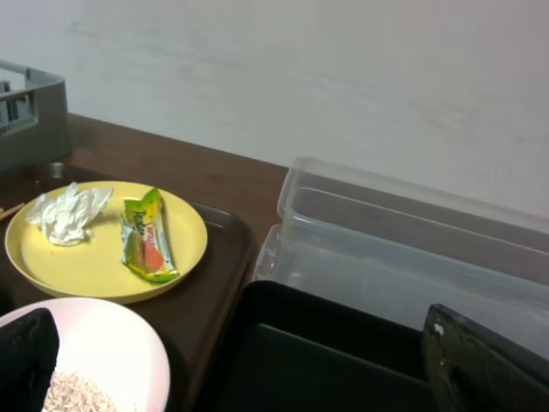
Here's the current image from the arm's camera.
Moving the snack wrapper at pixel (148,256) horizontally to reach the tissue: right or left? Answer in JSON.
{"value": "left"}
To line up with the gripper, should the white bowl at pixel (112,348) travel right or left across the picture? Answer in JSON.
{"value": "right"}
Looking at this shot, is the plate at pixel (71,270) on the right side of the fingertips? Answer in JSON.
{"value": false}
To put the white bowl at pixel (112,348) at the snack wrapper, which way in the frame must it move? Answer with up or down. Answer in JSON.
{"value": "up"}
